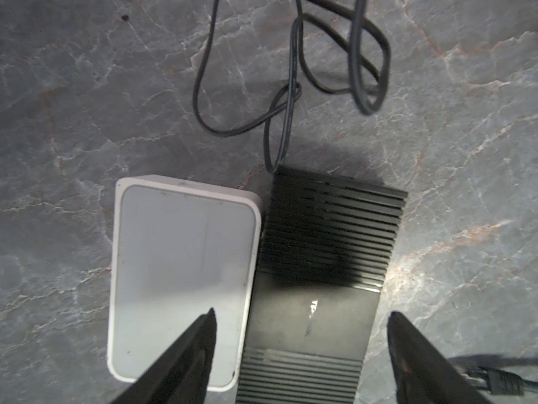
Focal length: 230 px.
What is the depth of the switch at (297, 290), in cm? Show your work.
Real span ≈ 6.6 cm
Opposite edges: (253, 282), (377, 307)
Span in the image = √((377 - 253)² + (307 - 282)²) = 126 px
Depth = focal length × real span / span in the image = 230 × 6.6 / 126 = 12.0 cm
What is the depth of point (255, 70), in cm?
12.3
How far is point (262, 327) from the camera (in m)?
0.12
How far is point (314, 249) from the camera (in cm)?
11.4
